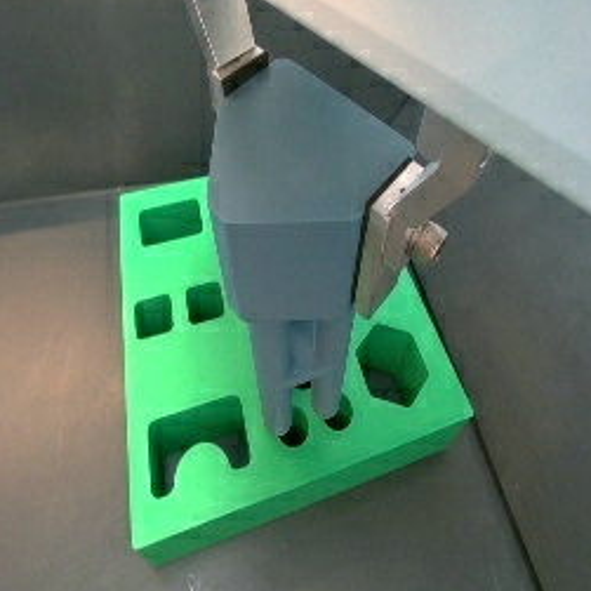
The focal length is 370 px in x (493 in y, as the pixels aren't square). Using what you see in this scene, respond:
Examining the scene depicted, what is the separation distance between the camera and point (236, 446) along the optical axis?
284 mm

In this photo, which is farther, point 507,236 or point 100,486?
point 507,236

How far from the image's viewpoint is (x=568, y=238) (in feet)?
0.934

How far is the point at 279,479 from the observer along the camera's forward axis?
0.752 feet

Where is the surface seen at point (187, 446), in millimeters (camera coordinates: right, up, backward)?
(-82, -85, -275)

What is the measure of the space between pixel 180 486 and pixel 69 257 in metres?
0.236

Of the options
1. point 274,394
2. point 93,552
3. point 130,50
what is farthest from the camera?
point 130,50

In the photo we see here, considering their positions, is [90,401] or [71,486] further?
[90,401]

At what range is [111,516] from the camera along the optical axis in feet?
0.842

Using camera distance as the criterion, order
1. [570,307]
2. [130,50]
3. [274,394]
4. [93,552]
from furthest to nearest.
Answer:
[130,50]
[570,307]
[93,552]
[274,394]

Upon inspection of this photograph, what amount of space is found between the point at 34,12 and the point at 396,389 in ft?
1.323

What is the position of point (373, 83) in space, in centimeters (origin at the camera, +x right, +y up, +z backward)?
(8.6, 17.7, -40.9)

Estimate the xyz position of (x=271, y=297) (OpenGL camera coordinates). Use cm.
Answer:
(-0.9, -0.1, -13.6)

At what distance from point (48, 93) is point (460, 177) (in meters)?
0.398

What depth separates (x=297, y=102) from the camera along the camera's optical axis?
13.7 cm

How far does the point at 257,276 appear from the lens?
0.128 metres

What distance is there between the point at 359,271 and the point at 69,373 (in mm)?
280

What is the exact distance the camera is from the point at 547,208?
0.984ft

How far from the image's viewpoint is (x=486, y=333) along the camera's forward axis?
31.4 centimetres

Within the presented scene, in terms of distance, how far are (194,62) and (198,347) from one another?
229 millimetres

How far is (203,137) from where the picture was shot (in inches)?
16.07

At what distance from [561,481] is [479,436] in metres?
0.059

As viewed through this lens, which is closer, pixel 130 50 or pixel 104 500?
pixel 104 500
